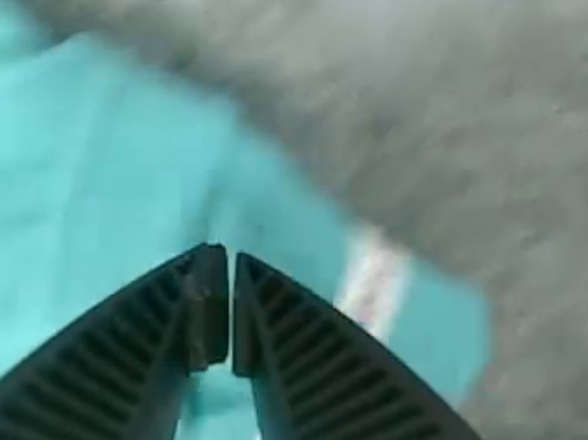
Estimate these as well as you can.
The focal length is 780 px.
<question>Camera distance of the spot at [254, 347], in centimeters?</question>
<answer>Relative to the camera, the spot at [254, 347] sits at a depth of 11.6 centimeters.</answer>
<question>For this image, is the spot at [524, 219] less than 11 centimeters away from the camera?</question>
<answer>no</answer>
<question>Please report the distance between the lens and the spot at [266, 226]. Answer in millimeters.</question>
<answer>Along the camera's viewing axis, the spot at [266, 226] is 137 millimeters out.</answer>
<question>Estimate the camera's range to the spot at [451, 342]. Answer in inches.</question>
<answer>The camera is separated from the spot at [451, 342] by 6.1 inches.</answer>
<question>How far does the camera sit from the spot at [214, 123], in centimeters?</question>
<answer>In this image, the depth of the spot at [214, 123] is roughly 13.4 centimeters.</answer>
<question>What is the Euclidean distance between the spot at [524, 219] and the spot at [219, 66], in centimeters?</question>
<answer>A string stretched from the spot at [524, 219] to the spot at [219, 66] would measure 6.5 centimeters.</answer>
